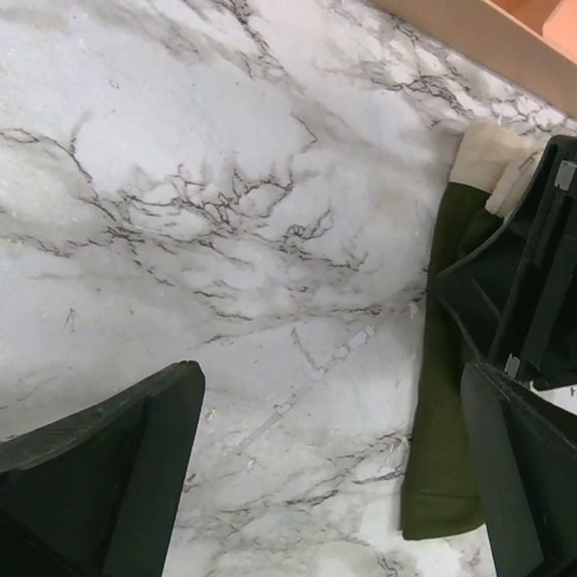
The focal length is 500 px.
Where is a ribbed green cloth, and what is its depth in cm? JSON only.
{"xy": [441, 506], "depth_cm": 29.4}
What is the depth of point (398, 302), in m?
0.285
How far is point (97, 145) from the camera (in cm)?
19.9
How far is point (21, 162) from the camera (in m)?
0.185
